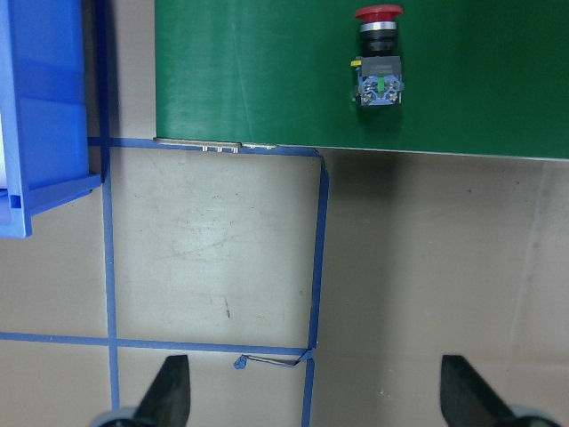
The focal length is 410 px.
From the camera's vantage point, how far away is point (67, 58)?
0.39m

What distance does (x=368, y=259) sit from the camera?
1.548ft

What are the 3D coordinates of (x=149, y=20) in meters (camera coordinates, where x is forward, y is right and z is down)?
(0.418, -0.139, -0.197)

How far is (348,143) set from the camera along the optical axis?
0.37 metres

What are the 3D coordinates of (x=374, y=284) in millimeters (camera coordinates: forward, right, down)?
(479, 102, 80)

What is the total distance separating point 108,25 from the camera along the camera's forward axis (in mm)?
419

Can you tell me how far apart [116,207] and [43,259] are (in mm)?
109

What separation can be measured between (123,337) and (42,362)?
0.11 meters

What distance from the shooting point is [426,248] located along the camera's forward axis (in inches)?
18.47

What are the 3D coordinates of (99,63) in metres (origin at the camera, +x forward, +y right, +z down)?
(0.427, -0.195, -0.157)

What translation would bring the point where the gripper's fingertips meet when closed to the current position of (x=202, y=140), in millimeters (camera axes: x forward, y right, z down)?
(214, -89, -126)

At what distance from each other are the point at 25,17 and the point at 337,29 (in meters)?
0.25

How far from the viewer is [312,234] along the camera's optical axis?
46.6 centimetres

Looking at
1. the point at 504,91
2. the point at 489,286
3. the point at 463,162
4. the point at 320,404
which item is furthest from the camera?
the point at 320,404

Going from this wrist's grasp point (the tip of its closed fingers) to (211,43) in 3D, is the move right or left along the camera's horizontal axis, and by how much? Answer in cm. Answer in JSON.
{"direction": "left", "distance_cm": 7.8}

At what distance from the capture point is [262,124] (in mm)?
371

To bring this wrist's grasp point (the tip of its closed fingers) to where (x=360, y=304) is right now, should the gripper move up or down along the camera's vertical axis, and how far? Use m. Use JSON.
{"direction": "down", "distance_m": 0.048}

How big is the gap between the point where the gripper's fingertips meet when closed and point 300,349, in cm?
35.2

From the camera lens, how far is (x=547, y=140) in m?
0.37

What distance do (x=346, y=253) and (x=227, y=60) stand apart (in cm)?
24.3

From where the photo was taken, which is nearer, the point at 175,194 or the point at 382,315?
the point at 175,194

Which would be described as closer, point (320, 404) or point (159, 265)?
point (159, 265)

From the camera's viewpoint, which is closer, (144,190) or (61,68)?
(61,68)

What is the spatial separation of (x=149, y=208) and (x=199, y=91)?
0.16 metres

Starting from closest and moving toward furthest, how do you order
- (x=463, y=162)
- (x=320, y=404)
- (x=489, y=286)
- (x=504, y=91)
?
(x=504, y=91) < (x=463, y=162) < (x=489, y=286) < (x=320, y=404)

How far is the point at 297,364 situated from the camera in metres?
0.50

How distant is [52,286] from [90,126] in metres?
0.19
